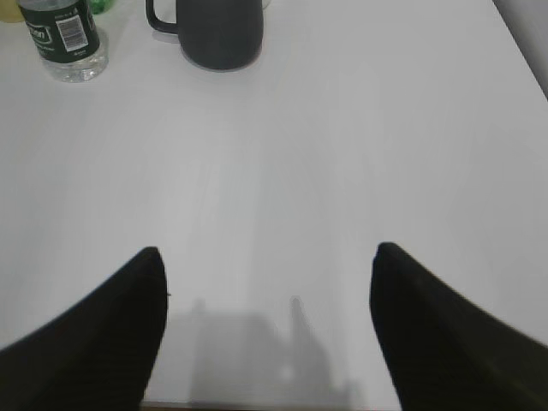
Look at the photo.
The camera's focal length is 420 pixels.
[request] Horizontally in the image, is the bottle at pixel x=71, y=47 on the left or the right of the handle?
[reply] left
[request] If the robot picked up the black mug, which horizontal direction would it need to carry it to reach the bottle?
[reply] left
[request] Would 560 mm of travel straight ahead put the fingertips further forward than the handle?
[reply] Yes.
